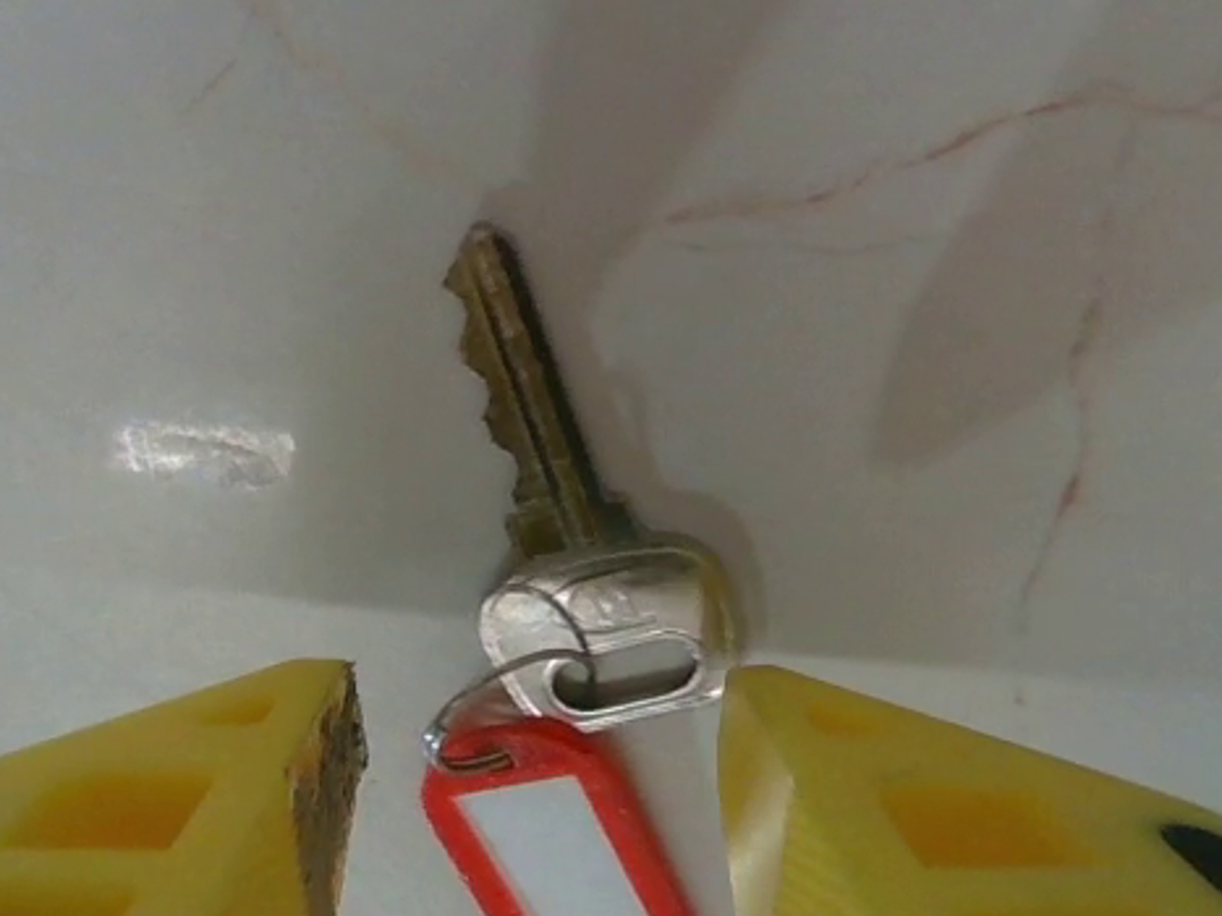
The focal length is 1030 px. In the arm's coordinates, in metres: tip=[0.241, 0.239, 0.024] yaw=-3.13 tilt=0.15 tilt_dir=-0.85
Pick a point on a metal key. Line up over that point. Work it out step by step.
Metal key: pixel (621, 592)
Spot straight below the gripper: (550, 644)
Gap right in the image: about 0.006 m
Gap up in the image: about 0.007 m
Image right, in the arm's axes = (cos(yaw), sin(yaw)) = (cos(-3.13), sin(-3.13)) = (-1.000, -0.012)
Image up, in the arm's axes = (-sin(yaw), cos(yaw)) = (0.012, -1.000)
Move = gap right * image right + gap up * image up = 0.006 * (-1.000, -0.012) + 0.007 * (0.012, -1.000) = (-0.006, -0.007) m
Target = tip + move = (0.241, 0.239) + (-0.006, -0.007) = (0.235, 0.232) m
Distance to move = sqrt((-0.006)^2 + (-0.007)^2) = 0.009 m
Lined up to begin with (within 0.02 m)? 0.009 < 0.02, so yes
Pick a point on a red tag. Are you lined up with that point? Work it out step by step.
Red tag: pixel (550, 844)
Spot straight below the gripper: (550, 644)
Gap right in the image: about 0.000 m
Gap up in the image: about -0.025 m
Image right, in the arm's axes = (cos(yaw), sin(yaw)) = (cos(-3.13), sin(-3.13)) = (-1.000, -0.012)
Image up, in the arm's axes = (-sin(yaw), cos(yaw)) = (0.012, -1.000)
Move = gap right * image right + gap up * image up = 0.000 * (-1.000, -0.012) + (-0.025) * (0.012, -1.000) = (0.000, 0.025) m
Target = tip + move = (0.241, 0.239) + (0.000, 0.025) = (0.241, 0.264) m
Distance to move = sqrt(0.000^2 + 0.025^2) = 0.025 m
Lined up (within 0.02 m)? 0.025 >= 0.02, so no
